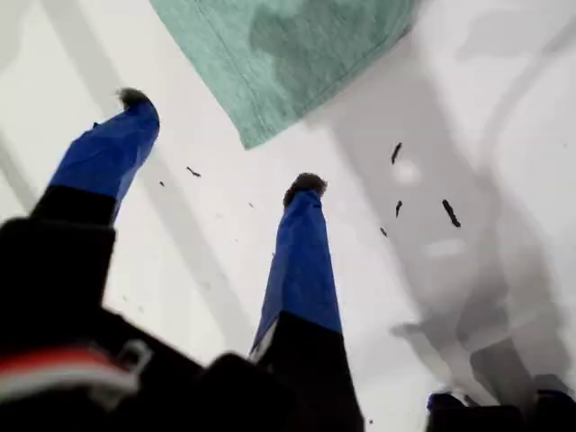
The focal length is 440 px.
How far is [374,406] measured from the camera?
0.276 m
